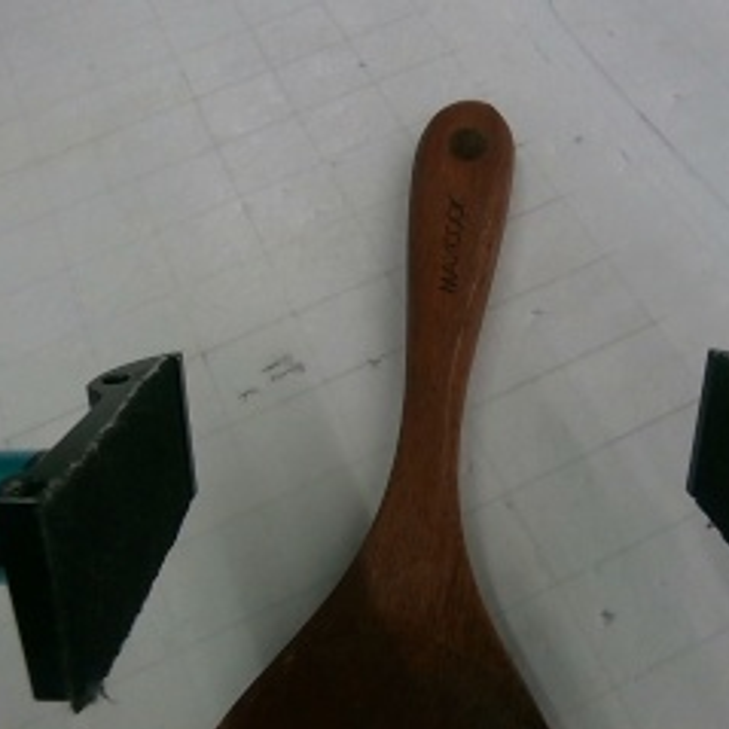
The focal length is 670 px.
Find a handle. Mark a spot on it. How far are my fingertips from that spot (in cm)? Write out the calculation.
Where the fingertips would meet: pixel (424, 404), depth ≈ 11.2 cm
Handle: pixel (465, 163), depth ≈ 15.3 cm
Ahead = object depth - fingertip depth = 15.3 - 11.2 = 4.1 cm
Right of the fingertips ≈ 1.3 cm
Down from the fingertips ≈ -5.3 cm
Total distance = √(ahead² + right² + down²) = √(4.1² + 1.3² + (-5.3)²) = 6.8 cm
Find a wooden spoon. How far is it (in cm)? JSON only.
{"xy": [391, 663], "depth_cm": 9.5}
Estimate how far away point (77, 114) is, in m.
0.189
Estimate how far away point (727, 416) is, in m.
0.091
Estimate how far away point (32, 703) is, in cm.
11.9
